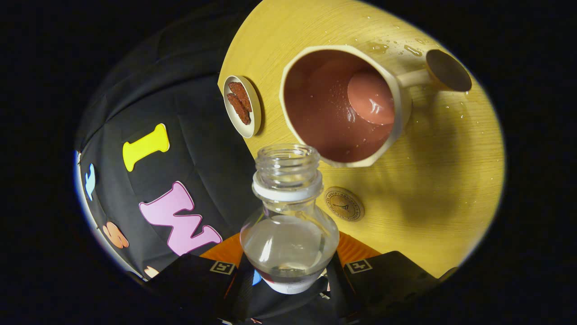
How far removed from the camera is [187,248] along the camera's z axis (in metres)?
0.466

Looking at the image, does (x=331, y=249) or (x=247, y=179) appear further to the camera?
(x=247, y=179)

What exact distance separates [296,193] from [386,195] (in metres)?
0.198

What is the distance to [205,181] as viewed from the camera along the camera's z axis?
0.567m

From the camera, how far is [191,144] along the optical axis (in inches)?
21.88

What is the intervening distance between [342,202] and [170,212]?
695mm

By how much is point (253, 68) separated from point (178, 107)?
0.582 metres

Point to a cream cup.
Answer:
[398, 96]

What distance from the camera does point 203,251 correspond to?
1.640ft

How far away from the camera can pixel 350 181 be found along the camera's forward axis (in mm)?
250

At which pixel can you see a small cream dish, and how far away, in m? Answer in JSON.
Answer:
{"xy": [242, 106], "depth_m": 0.362}

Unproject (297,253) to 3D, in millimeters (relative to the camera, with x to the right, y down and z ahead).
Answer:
(3, 58, 75)

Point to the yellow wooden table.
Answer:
(450, 172)

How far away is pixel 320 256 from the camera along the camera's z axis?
0.250 feet

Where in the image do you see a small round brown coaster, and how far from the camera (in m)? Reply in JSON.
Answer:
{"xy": [344, 203], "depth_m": 0.285}

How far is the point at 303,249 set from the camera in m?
0.076

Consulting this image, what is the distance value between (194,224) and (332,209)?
0.594m

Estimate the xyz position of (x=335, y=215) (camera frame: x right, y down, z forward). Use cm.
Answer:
(10.7, 13.1, 33.6)

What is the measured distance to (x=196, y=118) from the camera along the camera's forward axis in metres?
0.575

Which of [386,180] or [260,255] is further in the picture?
[386,180]

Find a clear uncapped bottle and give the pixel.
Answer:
(288, 216)
